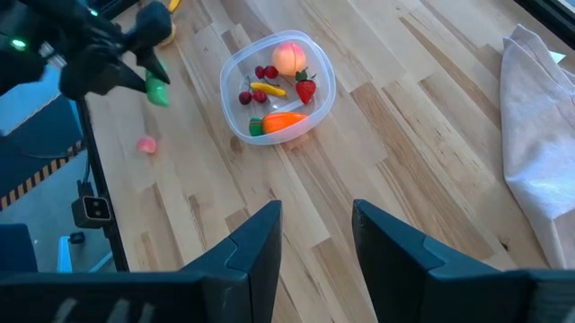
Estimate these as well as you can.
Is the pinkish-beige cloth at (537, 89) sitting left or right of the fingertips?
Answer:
right
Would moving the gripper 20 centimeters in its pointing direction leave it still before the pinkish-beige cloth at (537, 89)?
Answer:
yes
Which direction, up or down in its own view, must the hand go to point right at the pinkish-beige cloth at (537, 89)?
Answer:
up
